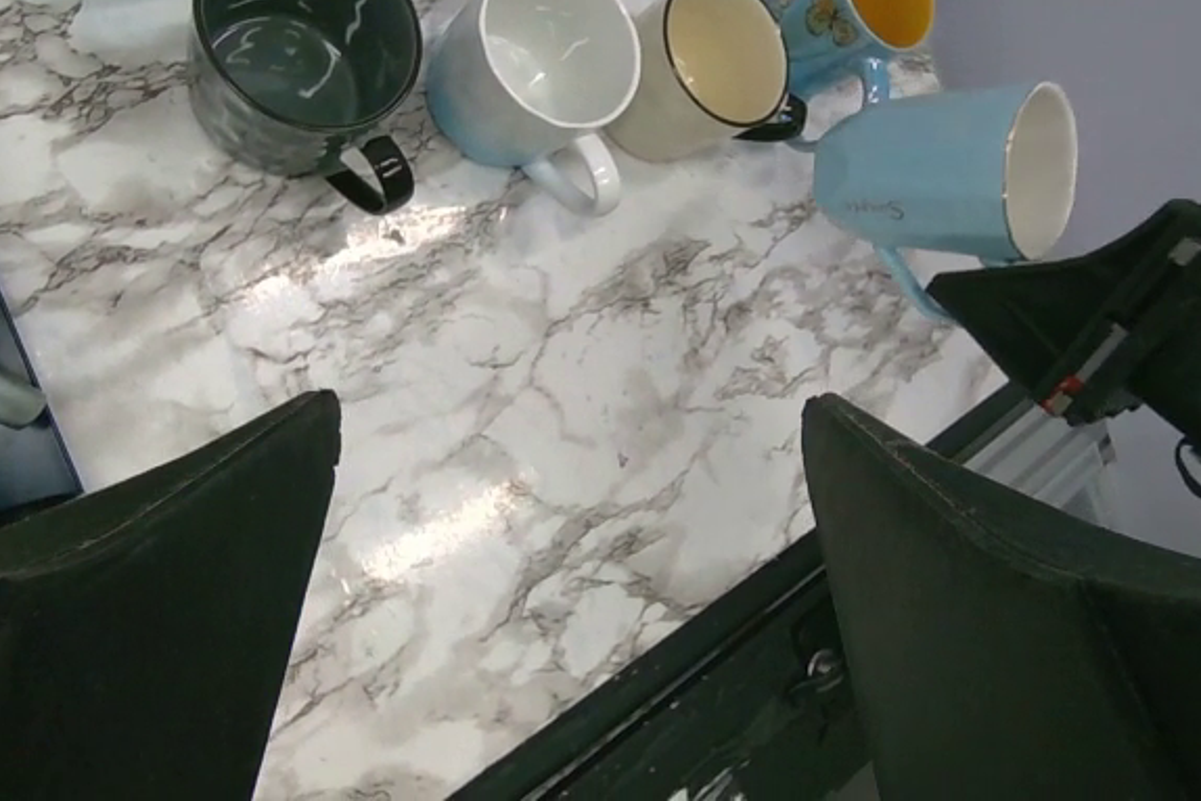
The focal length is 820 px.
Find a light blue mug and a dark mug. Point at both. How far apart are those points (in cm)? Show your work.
Light blue mug: pixel (967, 172), depth ~ 36.5 cm
Dark mug: pixel (308, 32), depth ~ 40.2 cm
Difference in the image plane ~ 31.8 cm
Depth difference = 40.2 - 36.5 = 3.7 cm
Distance = sqrt(difference in the image plane**2 + depth difference**2) = sqrt(31.8**2 + 3.7**2) = 32.0 cm
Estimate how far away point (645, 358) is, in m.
0.503
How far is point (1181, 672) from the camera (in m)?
0.052
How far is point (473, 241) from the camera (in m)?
0.453
